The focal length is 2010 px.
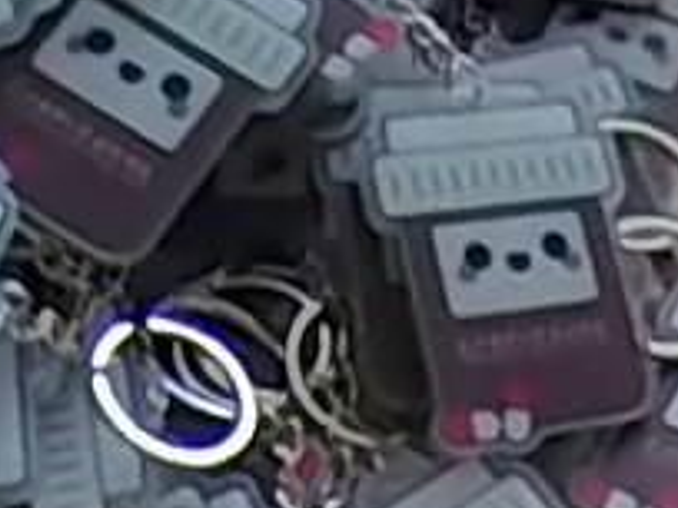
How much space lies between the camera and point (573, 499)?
297 mm

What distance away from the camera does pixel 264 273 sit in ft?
1.024

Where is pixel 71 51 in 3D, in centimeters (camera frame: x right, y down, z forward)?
(-3.9, -2.9, 29.0)

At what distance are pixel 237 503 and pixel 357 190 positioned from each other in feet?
0.170

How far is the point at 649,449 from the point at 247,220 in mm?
70

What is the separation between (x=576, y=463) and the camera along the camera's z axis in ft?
0.975

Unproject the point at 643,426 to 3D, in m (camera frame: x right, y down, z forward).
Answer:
(0.046, 0.026, 0.303)

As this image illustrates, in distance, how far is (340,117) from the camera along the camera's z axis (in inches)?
11.84

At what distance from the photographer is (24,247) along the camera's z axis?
285 mm

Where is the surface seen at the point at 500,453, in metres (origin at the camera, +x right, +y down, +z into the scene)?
(0.023, 0.029, 0.292)

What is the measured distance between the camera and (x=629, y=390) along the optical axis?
301 mm

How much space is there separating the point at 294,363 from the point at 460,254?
30 millimetres

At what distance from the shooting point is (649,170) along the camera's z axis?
0.338 m

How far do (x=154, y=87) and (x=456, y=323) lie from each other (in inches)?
2.20

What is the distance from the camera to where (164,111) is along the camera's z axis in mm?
289

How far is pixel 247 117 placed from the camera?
29.2cm

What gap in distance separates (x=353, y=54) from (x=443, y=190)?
0.024m

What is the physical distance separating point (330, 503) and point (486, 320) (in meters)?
0.036
